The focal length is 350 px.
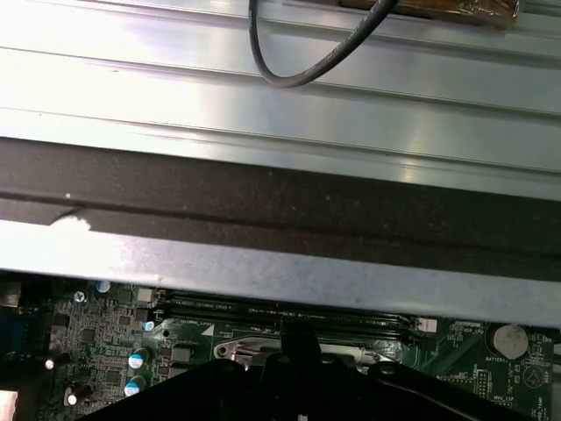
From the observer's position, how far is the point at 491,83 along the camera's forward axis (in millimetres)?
239

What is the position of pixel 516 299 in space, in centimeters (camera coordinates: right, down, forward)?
(3.5, 1.2, 5.1)

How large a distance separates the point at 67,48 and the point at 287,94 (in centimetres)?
15.2

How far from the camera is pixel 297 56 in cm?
23.6

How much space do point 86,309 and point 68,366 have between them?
0.107 feet

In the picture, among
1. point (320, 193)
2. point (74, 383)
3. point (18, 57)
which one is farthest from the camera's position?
point (18, 57)

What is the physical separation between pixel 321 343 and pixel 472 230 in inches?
6.41

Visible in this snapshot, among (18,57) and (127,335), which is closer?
(127,335)

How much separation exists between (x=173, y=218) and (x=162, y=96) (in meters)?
0.213

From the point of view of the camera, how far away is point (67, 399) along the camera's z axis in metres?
0.181

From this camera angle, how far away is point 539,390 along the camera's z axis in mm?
200

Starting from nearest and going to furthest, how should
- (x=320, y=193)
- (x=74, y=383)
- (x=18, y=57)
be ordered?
(x=320, y=193) → (x=74, y=383) → (x=18, y=57)

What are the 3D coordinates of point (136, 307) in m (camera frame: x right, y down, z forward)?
(-0.081, 0.051, 0.197)

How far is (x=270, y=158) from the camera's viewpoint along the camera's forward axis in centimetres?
23.6

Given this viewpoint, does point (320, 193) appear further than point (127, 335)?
No

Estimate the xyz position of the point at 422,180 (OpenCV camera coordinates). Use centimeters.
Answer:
(9.8, -2.5, 23.6)

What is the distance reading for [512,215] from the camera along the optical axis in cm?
5.0

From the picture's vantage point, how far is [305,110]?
0.236 m

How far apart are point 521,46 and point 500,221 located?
0.867 feet

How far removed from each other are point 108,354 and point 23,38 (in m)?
0.214

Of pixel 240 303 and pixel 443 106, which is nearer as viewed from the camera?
pixel 240 303

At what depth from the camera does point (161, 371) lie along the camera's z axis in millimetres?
193

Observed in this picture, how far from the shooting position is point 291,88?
0.777 ft
